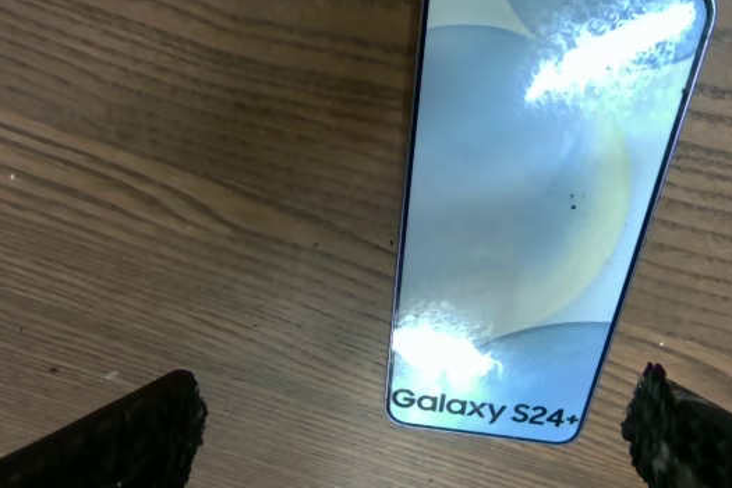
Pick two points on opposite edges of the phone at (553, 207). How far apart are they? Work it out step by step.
Actual span ~ 7.4 cm
Edges: (406, 193), (648, 217)
Span in pixels = sqrt((648 - 406)**2 + (217 - 193)**2) = 243 px
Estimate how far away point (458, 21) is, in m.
0.119
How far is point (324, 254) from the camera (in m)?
0.158
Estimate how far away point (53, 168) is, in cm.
15.1
